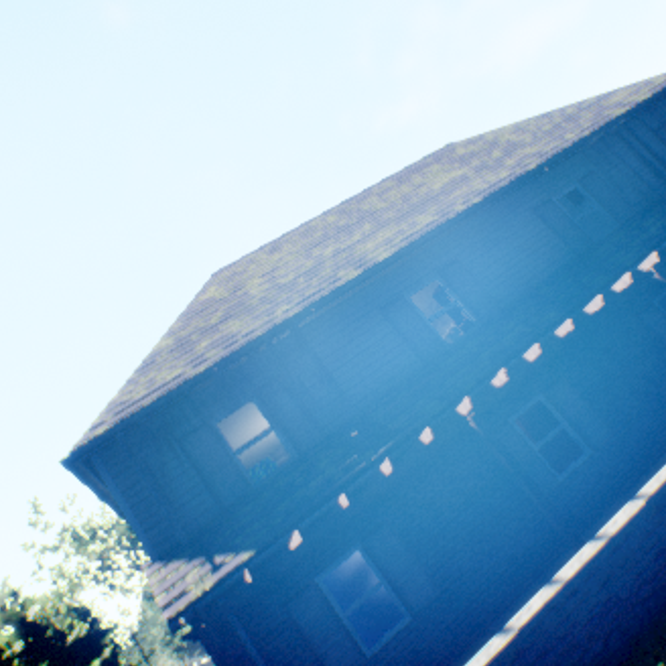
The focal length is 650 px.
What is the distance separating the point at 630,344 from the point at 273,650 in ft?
32.5

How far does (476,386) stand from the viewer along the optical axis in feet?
41.3

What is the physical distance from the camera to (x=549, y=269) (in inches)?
602

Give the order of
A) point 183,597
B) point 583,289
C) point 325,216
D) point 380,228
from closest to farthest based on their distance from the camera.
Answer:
point 183,597
point 583,289
point 380,228
point 325,216

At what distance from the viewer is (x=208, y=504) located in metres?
12.4

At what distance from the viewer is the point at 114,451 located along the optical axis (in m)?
12.6

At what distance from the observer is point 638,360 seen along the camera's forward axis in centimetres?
1456

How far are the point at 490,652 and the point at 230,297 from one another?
37.9 ft

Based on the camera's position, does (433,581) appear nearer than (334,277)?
Yes

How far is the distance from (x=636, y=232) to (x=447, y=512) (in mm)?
8255

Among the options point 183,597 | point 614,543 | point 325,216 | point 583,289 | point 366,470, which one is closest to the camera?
point 614,543

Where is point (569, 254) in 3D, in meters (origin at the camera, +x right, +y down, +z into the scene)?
(5.82, -1.94, 15.53)

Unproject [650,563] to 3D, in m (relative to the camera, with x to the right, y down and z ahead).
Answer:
(3.78, 2.71, 7.72)

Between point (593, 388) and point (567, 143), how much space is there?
695 centimetres

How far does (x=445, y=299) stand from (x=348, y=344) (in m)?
5.35

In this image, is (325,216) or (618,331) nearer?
(618,331)

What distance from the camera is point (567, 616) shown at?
739 centimetres

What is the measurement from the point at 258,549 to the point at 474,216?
9.13m

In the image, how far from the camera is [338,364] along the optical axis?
13762 mm

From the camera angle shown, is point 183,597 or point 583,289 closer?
point 183,597

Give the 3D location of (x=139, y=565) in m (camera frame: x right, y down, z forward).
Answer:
(-16.58, 19.85, 58.79)

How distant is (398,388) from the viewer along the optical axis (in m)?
13.6

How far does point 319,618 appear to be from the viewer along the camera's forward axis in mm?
11796
